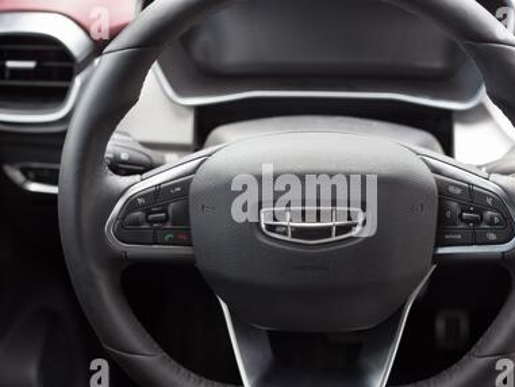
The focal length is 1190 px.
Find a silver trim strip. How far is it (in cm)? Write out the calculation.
Position in the image: (312, 95)
Edge pixels: (161, 87), (480, 100)
Span in pixels = sqrt((480 - 161)^2 + (100 - 87)^2) = 319 px
Physical span ≈ 29.1 cm
Distance from the camera = focal length * physical span / span in pixels = 1190 * 29.1 / 319 = 108.6 cm
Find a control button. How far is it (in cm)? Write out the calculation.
Position in the image: (133, 236)
Edge pixels: (114, 232), (153, 240)
Span in pixels = sqrt((153 - 114)^2 + (240 - 232)^2) = 40 px
Physical span ≈ 3.0 cm
Distance from the camera = focal length * physical span / span in pixels = 1190 * 3.0 / 40 = 89.2 cm
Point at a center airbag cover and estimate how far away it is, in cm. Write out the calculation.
Position in the image: (315, 268)
Edge pixels: (193, 233), (434, 230)
Span in pixels = sqrt((434 - 193)^2 + (233 - 230)^2) = 241 px
Physical span ≈ 17.6 cm
Distance from the camera = focal length * physical span / span in pixels = 1190 * 17.6 / 241 = 86.9 cm
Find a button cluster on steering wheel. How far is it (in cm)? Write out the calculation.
Position in the image: (471, 215)
Edge pixels: (439, 198), (512, 237)
Span in pixels = sqrt((512 - 439)^2 + (237 - 198)^2) = 83 px
Physical span ≈ 6.1 cm
Distance from the camera = focal length * physical span / span in pixels = 1190 * 6.1 / 83 = 87.5 cm
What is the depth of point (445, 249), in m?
0.894
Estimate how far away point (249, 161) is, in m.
0.869
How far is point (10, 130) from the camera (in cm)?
111.1
